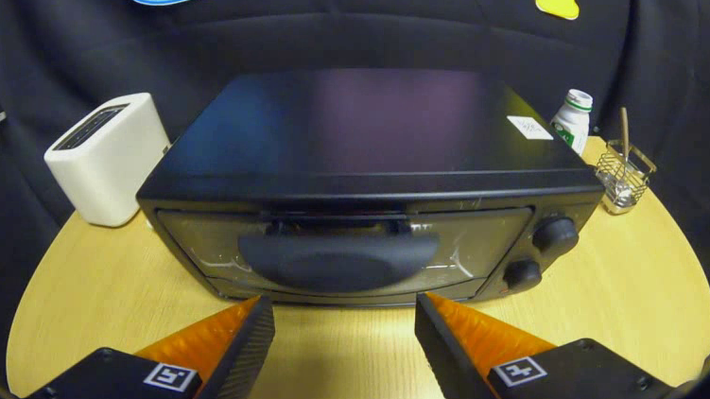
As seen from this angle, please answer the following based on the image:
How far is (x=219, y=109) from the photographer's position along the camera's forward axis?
245mm

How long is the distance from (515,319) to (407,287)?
6.04 inches

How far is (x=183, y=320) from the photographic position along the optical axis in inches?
11.05

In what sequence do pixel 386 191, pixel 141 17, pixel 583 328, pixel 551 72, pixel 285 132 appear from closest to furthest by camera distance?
pixel 386 191 < pixel 285 132 < pixel 583 328 < pixel 141 17 < pixel 551 72

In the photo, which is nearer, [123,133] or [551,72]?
[123,133]

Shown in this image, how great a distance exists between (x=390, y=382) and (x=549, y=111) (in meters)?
0.893

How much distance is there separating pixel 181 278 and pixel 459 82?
407 millimetres

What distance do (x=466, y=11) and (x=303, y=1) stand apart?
36.0 cm

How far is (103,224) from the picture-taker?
0.372m

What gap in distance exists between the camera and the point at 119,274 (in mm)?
315

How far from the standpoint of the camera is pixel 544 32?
57.2cm

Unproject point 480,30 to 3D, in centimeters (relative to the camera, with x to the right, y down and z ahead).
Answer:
(29.5, -43.7, 56.9)

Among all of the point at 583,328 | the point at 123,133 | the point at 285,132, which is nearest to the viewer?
the point at 285,132

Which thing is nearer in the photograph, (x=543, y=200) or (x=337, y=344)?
(x=543, y=200)

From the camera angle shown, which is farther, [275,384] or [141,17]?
[141,17]

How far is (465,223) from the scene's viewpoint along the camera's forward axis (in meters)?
0.178

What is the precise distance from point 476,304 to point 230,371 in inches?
11.50

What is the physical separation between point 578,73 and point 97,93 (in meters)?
1.303

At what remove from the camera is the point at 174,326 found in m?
0.273

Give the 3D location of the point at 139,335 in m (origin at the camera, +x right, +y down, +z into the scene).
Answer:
(-0.241, 0.185, 0.256)

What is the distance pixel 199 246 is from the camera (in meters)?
0.199

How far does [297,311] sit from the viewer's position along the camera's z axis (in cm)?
30.1

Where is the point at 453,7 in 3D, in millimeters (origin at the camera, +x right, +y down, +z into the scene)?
(221, -475, 526)
